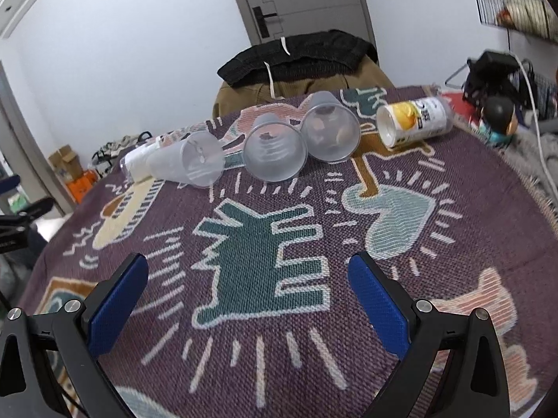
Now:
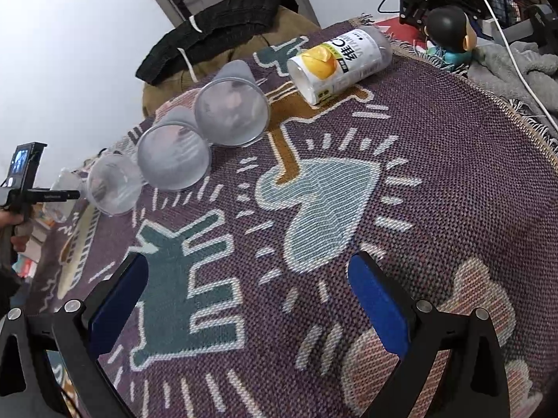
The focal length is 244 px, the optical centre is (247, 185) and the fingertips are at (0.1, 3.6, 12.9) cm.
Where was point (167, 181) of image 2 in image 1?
[265, 172]
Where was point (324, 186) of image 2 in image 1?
[397, 205]
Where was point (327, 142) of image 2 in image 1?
[399, 176]
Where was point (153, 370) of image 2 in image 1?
[223, 328]
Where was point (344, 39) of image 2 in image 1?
[424, 103]
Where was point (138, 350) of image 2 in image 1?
[207, 308]
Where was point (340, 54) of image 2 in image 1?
[419, 114]
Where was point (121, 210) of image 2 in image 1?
[196, 184]
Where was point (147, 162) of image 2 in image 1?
[252, 149]
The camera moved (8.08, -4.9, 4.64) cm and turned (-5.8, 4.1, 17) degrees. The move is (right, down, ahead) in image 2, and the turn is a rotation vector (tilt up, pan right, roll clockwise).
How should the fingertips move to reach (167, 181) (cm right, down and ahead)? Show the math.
Match in image 1: (265, 172)
Lens distortion: small
Corrected for the turn = (265, 172) rotated by (5.8, -4.1, -17) degrees = (240, 145)
Parallax in x = 240 - 167 = 73 px
Pixels from centre = 240 - 247 = -7 px
Depth = (focal length * move right - pixels from centre * move ahead) / parallax = (244 * 8.08 - (-7) * 4.64) / 73 = (1971.52 - (-32.48)) / 73 = 2004 / 73 = 27.5 cm
Right of the camera ~ -9.3 cm
Down from the camera ~ -0.5 cm
From the fingertips = (right, down, depth) - fingertips = (-9.3, -0.5, 27.5) - (0.1, 3.6, 12.9) = (-9.4, -4.1, 14.6) cm
Between the fingers? no
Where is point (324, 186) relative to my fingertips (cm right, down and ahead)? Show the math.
Match in image 1: (397, 205)
Lens distortion: too large to triangulate
Estimated depth ~ 19.6 cm
Right of the camera ~ 6.5 cm
Down from the camera ~ 0.1 cm
From the fingertips = (right, down, depth) - fingertips = (6.5, 0.1, 19.6) - (0.1, 3.6, 12.9) = (6.4, -3.5, 6.7) cm
Between the fingers? no
